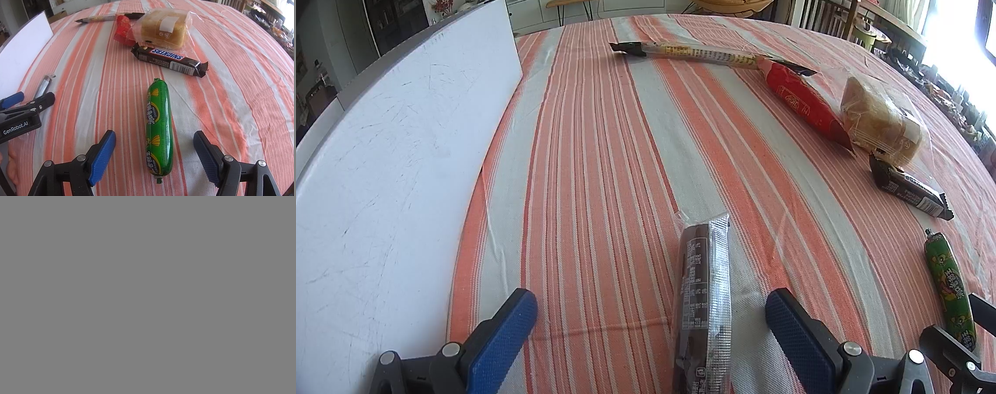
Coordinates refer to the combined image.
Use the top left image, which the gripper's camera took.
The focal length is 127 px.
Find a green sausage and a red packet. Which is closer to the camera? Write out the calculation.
Green sausage: at (159, 127), depth ≈ 10.2 cm
Red packet: at (123, 29), depth ≈ 19.2 cm
Compare the depths: 10.2 < 19.2
Closer to the camera: green sausage
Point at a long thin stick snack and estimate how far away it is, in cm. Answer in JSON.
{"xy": [100, 18], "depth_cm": 27.2}
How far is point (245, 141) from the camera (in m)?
0.11
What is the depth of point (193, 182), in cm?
9.3
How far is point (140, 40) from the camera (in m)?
0.18
